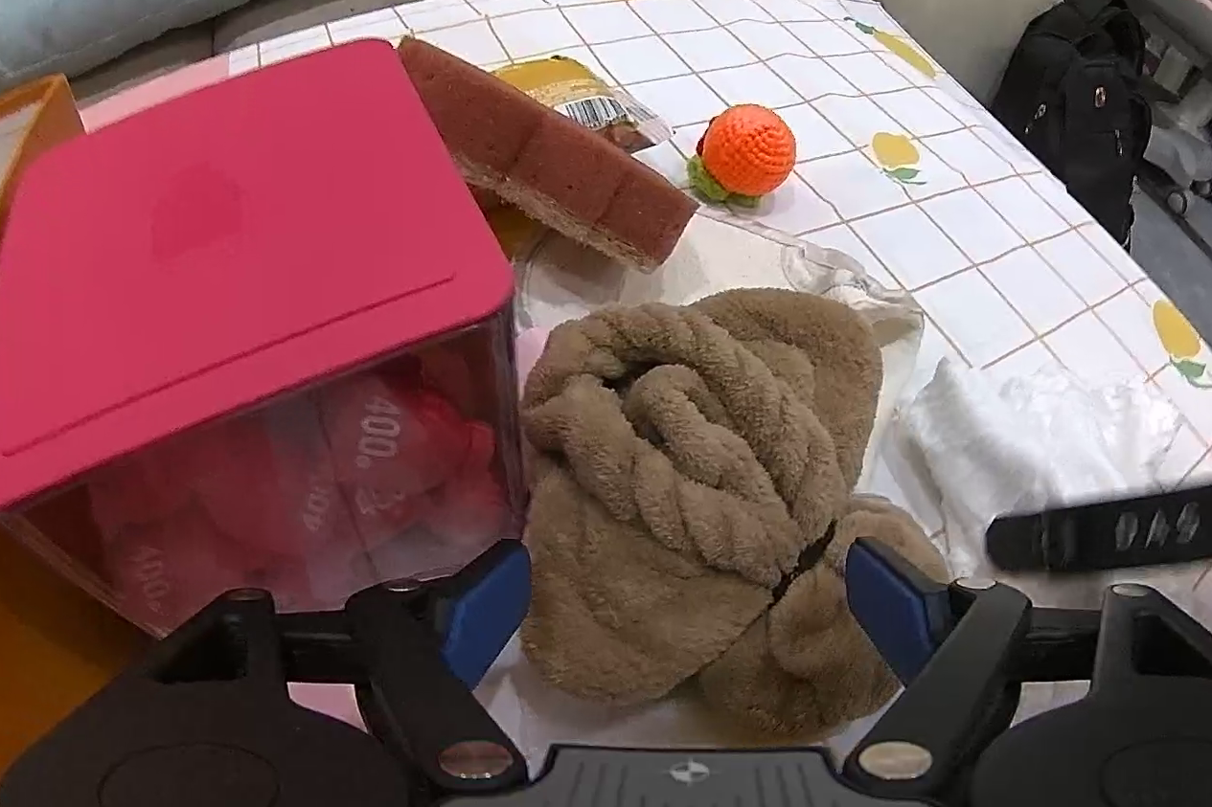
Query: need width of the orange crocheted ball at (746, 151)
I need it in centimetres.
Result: roughly 4.3 centimetres
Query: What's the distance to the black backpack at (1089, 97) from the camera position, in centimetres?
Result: roughly 73.2 centimetres
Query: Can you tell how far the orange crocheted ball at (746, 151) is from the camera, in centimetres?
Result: roughly 30.4 centimetres
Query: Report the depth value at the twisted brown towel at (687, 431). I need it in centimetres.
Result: roughly 17.7 centimetres
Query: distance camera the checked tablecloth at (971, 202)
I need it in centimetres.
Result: roughly 36.6 centimetres
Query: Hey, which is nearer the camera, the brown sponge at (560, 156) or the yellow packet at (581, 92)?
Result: the brown sponge
